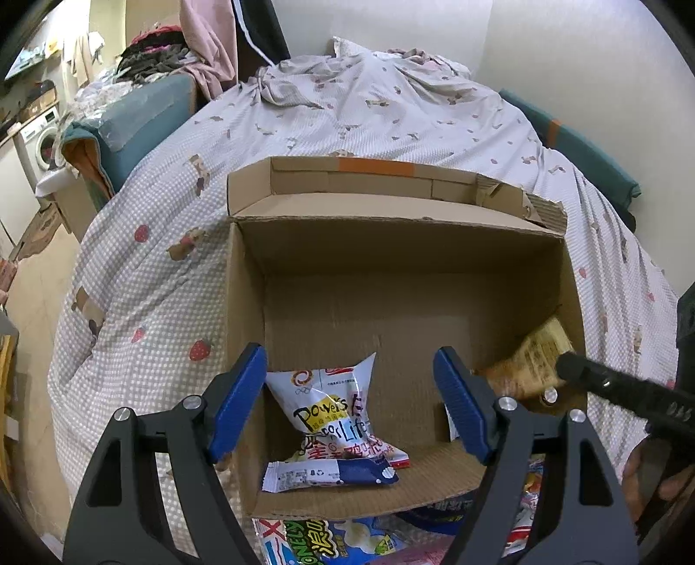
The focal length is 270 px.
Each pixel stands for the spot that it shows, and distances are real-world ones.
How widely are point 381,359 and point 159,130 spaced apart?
1.729 feet

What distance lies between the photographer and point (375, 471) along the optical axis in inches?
5.72

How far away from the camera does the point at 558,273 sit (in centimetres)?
19.7

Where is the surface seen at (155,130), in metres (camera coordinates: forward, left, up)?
(0.330, 0.346, 0.266)

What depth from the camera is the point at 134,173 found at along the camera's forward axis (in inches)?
10.87

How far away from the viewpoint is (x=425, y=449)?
20.1cm

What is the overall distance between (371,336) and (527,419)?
183 millimetres

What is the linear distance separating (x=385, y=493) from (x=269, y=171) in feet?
1.10

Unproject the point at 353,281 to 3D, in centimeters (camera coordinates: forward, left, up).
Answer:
(25.6, -0.5, -0.3)

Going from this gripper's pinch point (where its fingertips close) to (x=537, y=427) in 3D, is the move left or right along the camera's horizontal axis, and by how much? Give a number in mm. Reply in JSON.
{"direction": "right", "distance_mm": 61}

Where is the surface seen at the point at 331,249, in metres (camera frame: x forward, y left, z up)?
(0.200, 0.013, 0.022)

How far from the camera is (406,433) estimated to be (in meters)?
0.21

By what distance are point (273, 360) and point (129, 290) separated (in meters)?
0.21

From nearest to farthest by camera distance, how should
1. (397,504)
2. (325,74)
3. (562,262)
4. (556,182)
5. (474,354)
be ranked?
(397,504) < (562,262) < (474,354) < (556,182) < (325,74)

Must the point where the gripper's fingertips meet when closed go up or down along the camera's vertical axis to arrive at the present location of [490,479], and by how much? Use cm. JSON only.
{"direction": "down", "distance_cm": 1.7}

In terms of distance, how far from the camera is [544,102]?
84.0 cm

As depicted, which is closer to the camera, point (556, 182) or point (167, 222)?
point (167, 222)

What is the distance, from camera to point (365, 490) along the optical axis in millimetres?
135

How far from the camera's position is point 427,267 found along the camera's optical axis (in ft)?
0.83

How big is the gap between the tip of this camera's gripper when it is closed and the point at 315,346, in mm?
109

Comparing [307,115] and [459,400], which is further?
[307,115]

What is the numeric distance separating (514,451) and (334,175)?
1.058ft

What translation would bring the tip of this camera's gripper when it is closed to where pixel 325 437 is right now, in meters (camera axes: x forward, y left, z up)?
(0.031, 0.016, -0.075)

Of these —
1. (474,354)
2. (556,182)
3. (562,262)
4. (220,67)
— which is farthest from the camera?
(220,67)

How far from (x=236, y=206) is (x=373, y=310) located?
0.15 meters

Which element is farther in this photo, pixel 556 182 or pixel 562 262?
pixel 556 182

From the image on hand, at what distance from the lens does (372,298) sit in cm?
25.3
